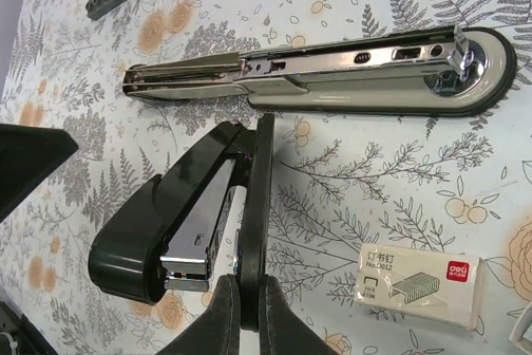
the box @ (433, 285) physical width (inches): 1.2
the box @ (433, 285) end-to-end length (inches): 2.2
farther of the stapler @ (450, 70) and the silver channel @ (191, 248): stapler
